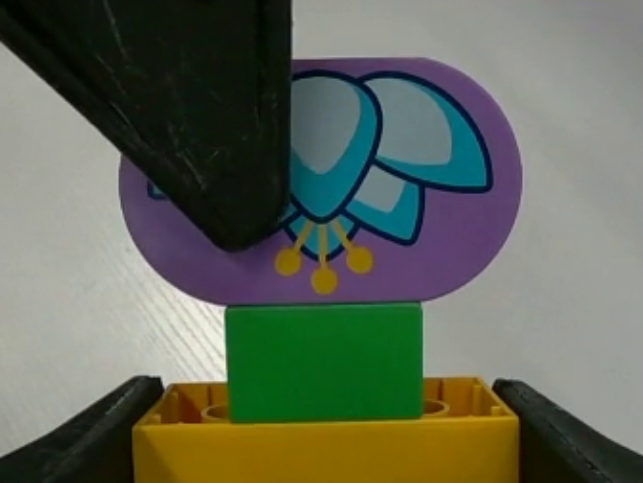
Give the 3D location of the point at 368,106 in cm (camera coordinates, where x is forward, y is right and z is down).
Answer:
(11.8, 0.7, -2.1)

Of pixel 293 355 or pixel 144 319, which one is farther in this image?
pixel 144 319

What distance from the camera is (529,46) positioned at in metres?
0.474

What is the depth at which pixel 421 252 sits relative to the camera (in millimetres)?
119

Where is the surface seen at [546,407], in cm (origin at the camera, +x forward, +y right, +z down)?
(12.3, 3.7, 2.7)

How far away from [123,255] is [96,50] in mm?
269

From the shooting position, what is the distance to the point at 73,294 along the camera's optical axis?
34.2 cm

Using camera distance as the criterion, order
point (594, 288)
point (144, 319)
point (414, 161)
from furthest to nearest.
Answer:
1. point (594, 288)
2. point (144, 319)
3. point (414, 161)

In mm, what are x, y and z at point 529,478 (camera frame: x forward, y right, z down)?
(116, 33, 37)

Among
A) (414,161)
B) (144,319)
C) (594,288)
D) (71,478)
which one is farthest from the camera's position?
(594,288)

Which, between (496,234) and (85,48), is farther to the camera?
(496,234)

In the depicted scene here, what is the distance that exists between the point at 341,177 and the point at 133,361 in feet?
0.777

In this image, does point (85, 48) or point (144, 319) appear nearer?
point (85, 48)

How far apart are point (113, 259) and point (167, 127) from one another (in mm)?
264

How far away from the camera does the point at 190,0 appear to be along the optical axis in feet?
0.318

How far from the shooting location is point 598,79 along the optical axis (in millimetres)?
468

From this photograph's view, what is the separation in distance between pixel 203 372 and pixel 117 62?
24.9 cm

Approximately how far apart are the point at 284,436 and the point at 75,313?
0.242m

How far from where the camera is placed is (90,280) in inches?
13.66

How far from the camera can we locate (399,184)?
0.390 feet

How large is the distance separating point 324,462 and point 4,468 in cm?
4.8

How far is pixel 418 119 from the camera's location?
0.389 feet

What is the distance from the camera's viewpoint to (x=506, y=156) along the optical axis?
0.391ft
